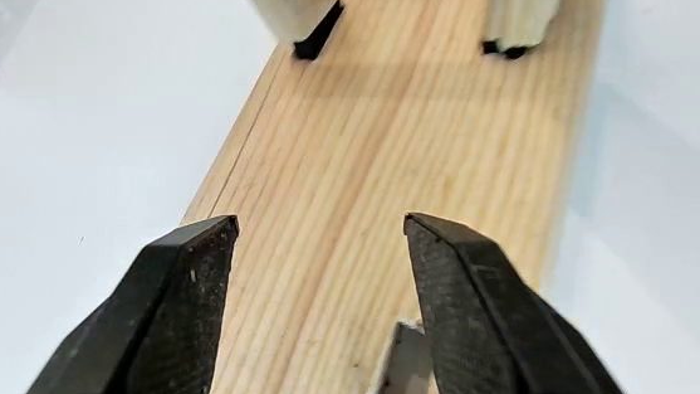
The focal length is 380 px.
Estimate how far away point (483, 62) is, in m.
0.16
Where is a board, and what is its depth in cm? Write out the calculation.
Position in the image: (402, 122)
Edges: (214, 164), (552, 236)
Span in the image = √((552 − 214)² + (236 − 164)²) = 346 px
Physical span ≈ 15.4 cm
Distance = focal length × physical span / span in the image = 380 × 15.4 / 346 = 16.9 cm
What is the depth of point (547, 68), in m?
0.15
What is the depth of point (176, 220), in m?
0.20
